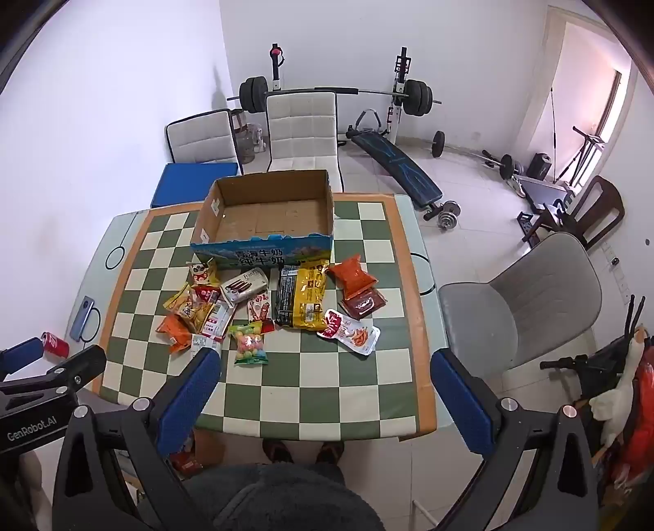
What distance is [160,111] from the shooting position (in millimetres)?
906

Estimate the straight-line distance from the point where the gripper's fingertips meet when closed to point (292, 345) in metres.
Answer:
0.40

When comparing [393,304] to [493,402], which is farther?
[393,304]

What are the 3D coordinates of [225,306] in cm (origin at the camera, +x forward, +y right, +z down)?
(53.7, -22.7, 6.7)

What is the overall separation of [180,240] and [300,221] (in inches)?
14.41

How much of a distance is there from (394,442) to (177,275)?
1.08 m

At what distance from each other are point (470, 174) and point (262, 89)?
200.9 cm

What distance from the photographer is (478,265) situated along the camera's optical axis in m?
1.47

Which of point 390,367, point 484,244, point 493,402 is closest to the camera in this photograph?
point 493,402

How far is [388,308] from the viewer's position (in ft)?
1.81

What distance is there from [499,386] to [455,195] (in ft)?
4.95

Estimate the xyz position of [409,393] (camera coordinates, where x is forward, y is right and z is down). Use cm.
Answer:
(45.1, 16.9, 23.4)

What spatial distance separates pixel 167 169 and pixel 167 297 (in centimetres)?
92.7

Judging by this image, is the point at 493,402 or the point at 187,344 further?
the point at 187,344

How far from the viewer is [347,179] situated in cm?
188.8

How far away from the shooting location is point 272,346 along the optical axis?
1.660 ft

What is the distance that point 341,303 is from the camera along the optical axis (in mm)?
557

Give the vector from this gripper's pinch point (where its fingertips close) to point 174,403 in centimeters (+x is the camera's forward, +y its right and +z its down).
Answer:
(-5.7, -5.7, 1.0)

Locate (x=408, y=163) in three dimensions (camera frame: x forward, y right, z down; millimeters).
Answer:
(1761, 649, -887)

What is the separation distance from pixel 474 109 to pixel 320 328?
2608mm

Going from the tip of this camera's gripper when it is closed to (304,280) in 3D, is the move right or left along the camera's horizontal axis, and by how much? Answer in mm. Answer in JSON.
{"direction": "left", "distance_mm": 46}

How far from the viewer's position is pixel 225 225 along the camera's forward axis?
67.7cm

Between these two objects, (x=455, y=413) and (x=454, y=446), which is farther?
(x=454, y=446)

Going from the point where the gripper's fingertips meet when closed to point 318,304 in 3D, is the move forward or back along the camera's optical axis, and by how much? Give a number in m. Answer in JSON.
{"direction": "forward", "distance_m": 0.384}

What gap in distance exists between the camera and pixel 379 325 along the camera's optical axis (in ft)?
1.74

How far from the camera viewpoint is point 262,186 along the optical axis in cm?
67.5

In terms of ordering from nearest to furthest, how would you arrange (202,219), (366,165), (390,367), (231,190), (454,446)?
(390,367), (202,219), (231,190), (454,446), (366,165)
